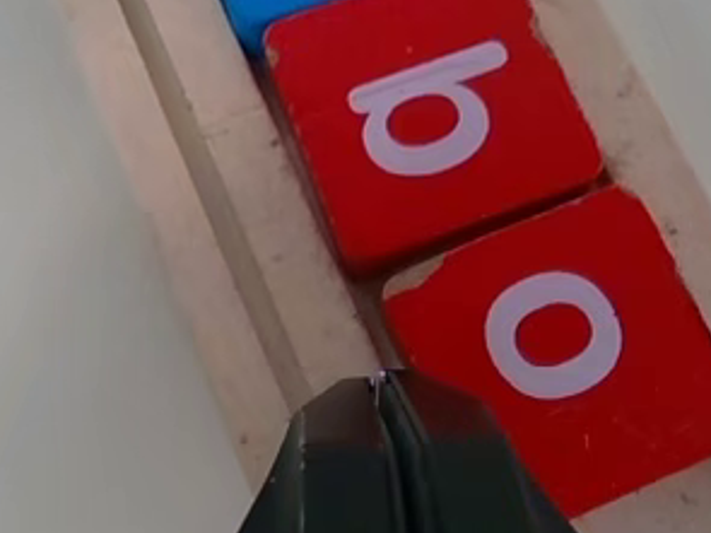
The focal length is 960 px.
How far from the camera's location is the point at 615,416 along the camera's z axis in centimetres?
9.8

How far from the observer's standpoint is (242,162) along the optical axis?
11.6 centimetres

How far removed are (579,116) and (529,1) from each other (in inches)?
0.64

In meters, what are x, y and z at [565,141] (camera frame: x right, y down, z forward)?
(0.024, -0.014, 0.111)

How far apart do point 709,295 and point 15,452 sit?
3.38 inches

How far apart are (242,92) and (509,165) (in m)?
0.034

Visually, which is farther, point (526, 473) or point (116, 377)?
point (116, 377)

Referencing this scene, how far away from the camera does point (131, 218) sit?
0.403 ft

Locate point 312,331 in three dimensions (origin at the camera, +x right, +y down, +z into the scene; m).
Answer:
(-0.005, 0.008, 0.109)

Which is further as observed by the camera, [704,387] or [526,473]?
[704,387]

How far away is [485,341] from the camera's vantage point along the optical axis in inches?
3.96

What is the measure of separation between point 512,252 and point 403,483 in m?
0.041

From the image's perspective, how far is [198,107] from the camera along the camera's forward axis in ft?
0.387

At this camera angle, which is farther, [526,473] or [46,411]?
[46,411]

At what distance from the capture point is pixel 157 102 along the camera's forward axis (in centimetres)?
11.9

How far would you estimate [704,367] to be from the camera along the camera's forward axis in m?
0.100

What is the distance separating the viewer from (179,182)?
116 millimetres

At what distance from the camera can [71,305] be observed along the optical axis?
121 mm

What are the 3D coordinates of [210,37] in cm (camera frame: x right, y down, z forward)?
(-1.8, -2.8, 12.0)
